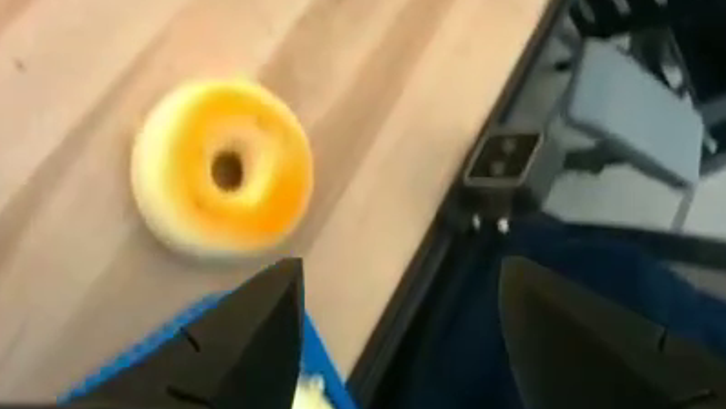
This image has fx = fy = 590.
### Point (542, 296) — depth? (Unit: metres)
0.090 m

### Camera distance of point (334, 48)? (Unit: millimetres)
319 mm

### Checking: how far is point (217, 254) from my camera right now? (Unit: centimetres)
25.2 cm

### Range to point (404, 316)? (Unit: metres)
0.347 m

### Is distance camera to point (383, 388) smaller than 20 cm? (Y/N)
N

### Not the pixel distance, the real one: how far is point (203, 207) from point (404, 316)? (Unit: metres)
0.149 m

